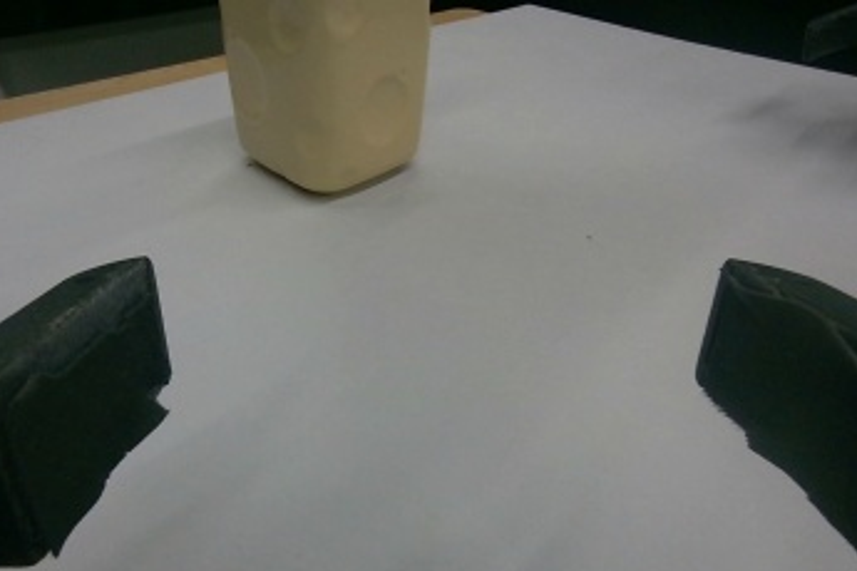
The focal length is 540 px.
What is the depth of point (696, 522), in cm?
15.5
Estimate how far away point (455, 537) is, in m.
0.148
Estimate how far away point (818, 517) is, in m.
0.159
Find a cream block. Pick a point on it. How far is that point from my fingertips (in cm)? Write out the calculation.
Where the fingertips would meet: pixel (419, 274), depth: about 10.8 cm
Cream block: pixel (326, 55), depth: about 22.8 cm
Ahead = object depth - fingertip depth = 22.8 - 10.8 = 12.0 cm
Right of the fingertips: about -3.4 cm
Down from the fingertips: about -9.8 cm
Distance = sqrt(ahead^2 + right^2 + down^2) = sqrt(12.0^2 + (-3.4)^2 + (-9.8)^2) = 15.9 cm
